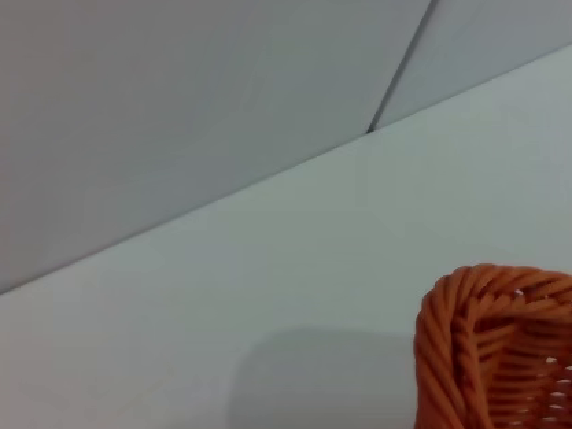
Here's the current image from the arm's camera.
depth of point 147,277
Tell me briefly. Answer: About 325 mm from the camera.
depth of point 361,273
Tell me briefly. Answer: About 353 mm from the camera.
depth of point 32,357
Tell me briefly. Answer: About 293 mm from the camera.
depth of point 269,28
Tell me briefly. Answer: About 276 mm from the camera.
